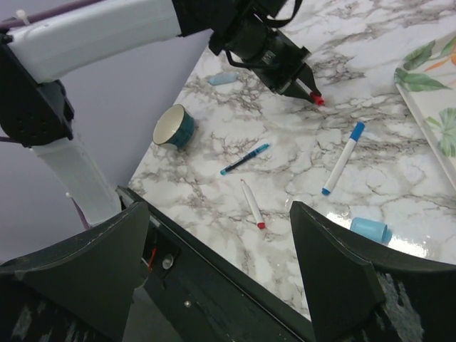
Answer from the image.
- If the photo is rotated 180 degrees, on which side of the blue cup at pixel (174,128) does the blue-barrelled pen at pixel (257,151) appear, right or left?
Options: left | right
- left
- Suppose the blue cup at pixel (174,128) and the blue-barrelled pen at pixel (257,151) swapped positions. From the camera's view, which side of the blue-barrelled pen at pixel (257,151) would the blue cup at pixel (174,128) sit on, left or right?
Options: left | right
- right
